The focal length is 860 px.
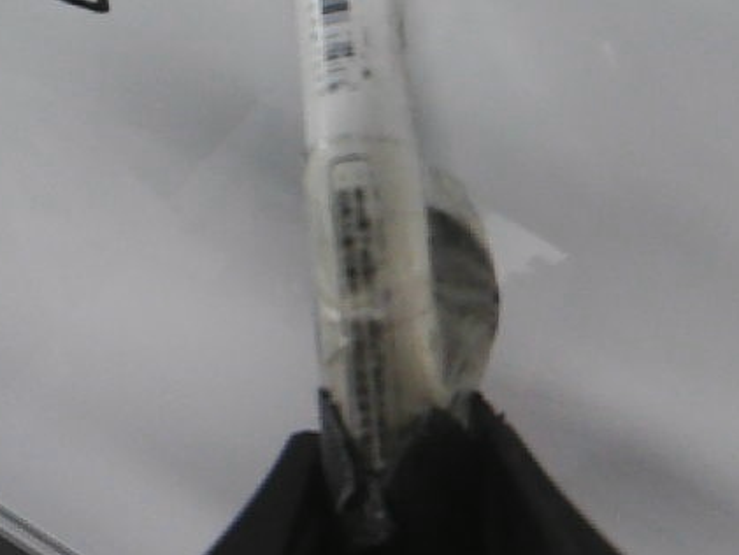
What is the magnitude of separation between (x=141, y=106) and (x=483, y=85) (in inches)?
3.02

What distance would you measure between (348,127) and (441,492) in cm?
4.7

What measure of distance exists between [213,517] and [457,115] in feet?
0.549

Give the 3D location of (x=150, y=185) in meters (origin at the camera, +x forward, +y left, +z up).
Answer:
(0.194, 0.049, 0.021)

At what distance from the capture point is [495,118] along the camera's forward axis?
14.6cm

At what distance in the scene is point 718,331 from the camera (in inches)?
5.91

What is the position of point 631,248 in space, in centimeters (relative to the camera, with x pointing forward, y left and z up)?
(14.8, -4.5, 0.5)

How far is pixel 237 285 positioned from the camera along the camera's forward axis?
0.655ft

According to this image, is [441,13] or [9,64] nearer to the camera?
[441,13]

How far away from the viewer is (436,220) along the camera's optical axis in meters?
0.122

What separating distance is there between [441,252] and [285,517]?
0.153 ft

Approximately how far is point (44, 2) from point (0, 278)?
93 mm

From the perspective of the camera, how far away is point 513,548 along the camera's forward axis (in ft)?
0.276

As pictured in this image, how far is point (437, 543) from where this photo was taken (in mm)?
84

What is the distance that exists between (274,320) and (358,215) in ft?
0.314

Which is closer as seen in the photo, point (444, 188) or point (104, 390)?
point (444, 188)

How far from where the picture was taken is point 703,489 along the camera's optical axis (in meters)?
0.172

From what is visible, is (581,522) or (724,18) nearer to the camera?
(581,522)

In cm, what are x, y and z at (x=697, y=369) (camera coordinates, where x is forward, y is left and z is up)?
(15.6, -6.0, -1.7)

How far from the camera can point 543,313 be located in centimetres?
16.5

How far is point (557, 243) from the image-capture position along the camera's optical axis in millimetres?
154

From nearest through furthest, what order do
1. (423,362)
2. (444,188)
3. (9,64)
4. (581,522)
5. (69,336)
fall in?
(581,522), (423,362), (444,188), (9,64), (69,336)

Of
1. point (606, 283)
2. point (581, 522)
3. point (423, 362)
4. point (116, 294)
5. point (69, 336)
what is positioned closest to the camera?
point (581, 522)
